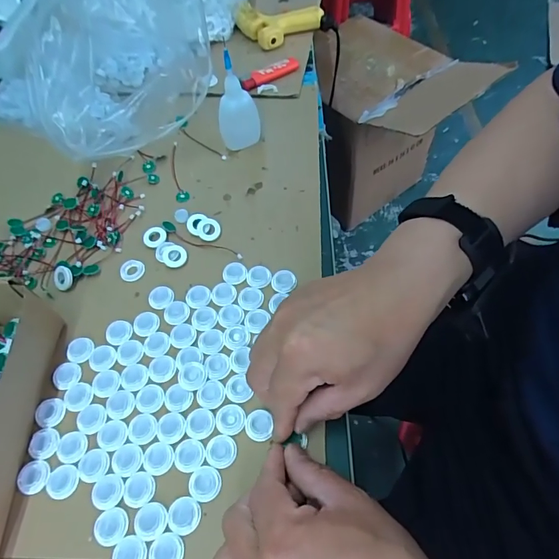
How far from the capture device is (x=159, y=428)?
1.036 ft

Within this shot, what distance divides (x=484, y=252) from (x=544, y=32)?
214.5 centimetres

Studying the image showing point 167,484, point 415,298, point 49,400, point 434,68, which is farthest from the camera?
point 434,68

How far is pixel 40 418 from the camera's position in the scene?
1.069 feet

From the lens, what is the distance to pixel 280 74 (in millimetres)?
528

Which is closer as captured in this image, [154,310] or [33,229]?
[154,310]

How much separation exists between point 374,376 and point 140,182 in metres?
0.336

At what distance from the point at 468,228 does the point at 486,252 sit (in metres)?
0.022

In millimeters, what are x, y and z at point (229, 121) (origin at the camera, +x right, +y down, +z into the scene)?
(-54, -170, 444)

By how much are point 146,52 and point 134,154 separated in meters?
0.164

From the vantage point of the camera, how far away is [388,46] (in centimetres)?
111.0

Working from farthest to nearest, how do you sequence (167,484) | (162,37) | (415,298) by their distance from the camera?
(162,37) → (167,484) → (415,298)

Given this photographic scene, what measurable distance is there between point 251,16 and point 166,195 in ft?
1.021

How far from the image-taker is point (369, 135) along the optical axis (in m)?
1.011

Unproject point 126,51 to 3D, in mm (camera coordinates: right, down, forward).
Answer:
(-198, -296, 537)

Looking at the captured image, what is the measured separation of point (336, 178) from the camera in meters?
1.109

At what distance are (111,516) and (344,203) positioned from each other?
3.435 feet

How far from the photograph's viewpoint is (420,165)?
130.7 centimetres

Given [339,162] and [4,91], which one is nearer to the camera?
[4,91]

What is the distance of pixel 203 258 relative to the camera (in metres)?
0.402

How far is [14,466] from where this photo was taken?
0.310 meters

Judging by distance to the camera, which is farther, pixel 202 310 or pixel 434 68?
pixel 434 68

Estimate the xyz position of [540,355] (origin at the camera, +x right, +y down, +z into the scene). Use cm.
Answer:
(21.7, 6.3, 33.9)
